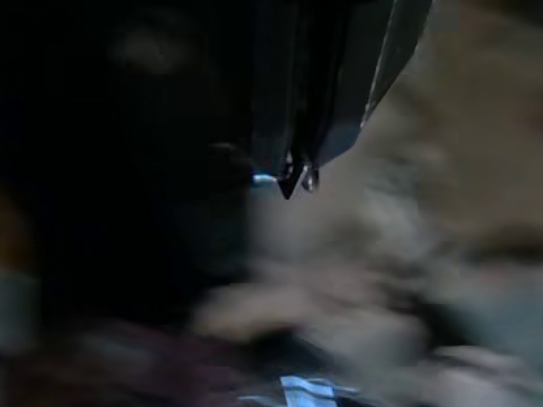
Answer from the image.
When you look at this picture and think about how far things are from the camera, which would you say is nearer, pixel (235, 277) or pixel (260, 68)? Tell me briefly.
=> Should be pixel (260, 68).
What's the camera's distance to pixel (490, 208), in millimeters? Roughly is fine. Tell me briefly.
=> Depth: 838 mm.
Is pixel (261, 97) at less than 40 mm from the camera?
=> no
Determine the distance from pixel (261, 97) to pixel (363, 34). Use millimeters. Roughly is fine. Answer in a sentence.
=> It's about 17 mm.
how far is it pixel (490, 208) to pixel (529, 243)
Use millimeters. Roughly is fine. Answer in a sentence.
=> I get 85 mm.
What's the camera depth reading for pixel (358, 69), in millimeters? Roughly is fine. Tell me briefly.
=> Roughly 72 mm.
